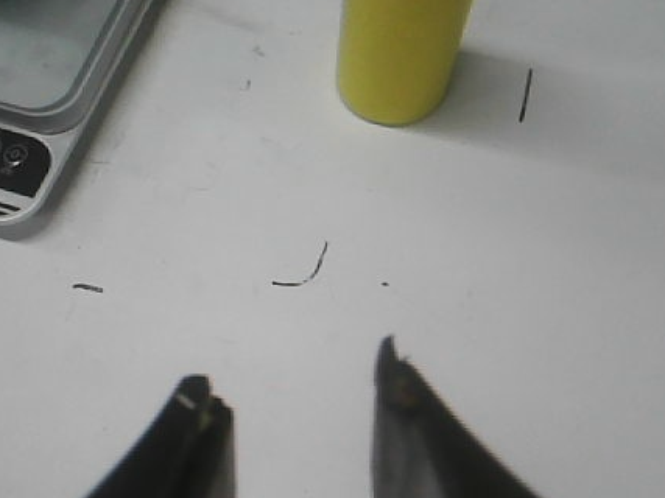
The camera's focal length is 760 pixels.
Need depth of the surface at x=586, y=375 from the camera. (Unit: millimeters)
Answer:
370 mm
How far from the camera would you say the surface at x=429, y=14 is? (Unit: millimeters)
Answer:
345 mm
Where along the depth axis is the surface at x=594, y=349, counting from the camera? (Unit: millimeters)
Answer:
376 mm
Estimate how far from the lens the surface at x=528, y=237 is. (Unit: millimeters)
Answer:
402 mm
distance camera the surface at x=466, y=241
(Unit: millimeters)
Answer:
399 mm
